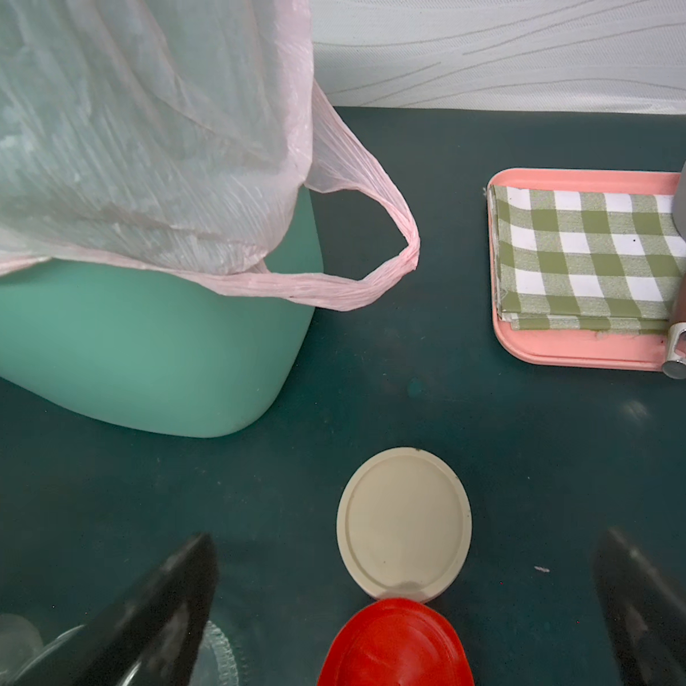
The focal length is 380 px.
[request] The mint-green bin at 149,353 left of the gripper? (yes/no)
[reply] Yes.
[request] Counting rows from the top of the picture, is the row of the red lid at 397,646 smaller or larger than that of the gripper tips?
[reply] Larger.
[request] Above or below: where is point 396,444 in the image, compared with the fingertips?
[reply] Above.
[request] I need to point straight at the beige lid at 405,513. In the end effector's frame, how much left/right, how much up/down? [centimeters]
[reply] Right 0.1 cm / down 10.6 cm.
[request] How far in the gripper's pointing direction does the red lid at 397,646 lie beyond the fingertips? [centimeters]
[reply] Roughly 4.5 cm.
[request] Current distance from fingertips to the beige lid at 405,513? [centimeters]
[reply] Roughly 14.6 cm.
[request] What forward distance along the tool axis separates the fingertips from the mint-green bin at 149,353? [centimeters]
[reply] Roughly 10.4 cm.
